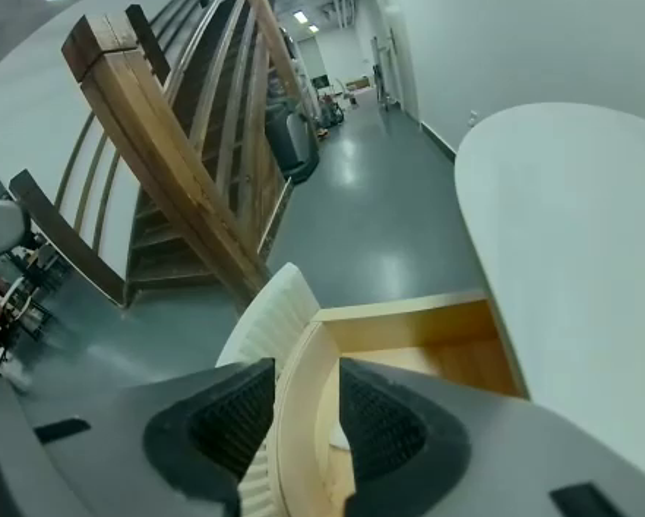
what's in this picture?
a wide-angle view from a gripper in an indoor space with a grey floor, a wooden staircase on the left, a white surface on the right and an open light wood drawer in front.
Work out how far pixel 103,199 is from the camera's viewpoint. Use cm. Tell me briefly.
It's 126.6 cm away.
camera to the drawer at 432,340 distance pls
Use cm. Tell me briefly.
Depth: 25.8 cm.
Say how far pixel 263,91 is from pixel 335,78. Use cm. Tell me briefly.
Somewhere around 326.1 cm.
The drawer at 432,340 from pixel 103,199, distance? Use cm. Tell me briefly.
About 222.3 cm.
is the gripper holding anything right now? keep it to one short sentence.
no, there's nothing held between its two dark fingers.
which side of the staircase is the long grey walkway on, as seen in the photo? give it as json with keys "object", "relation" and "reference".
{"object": "grey walkway", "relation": "to the right of", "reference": "staircase"}
